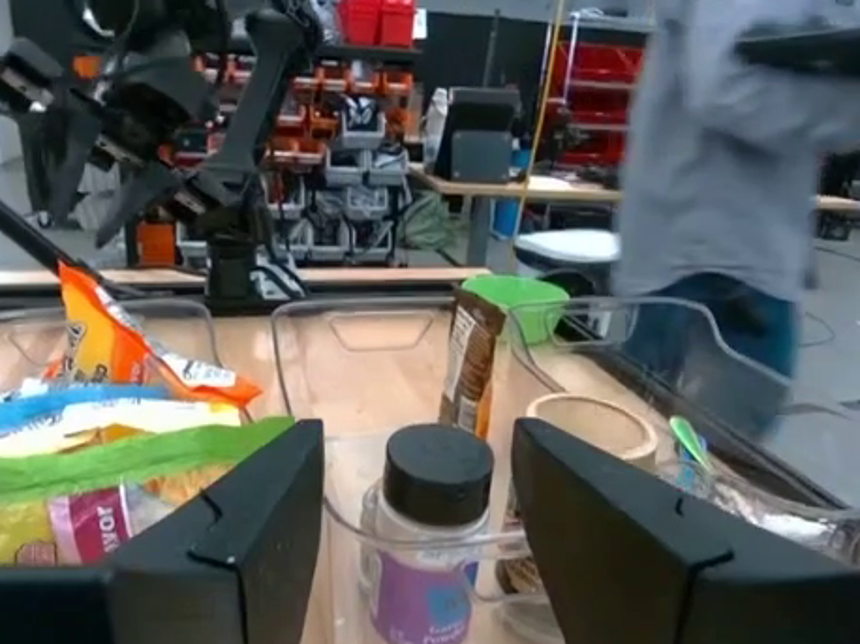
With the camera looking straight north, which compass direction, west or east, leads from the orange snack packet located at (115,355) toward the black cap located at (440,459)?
east
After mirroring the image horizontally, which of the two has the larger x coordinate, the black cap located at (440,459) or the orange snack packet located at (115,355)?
the orange snack packet
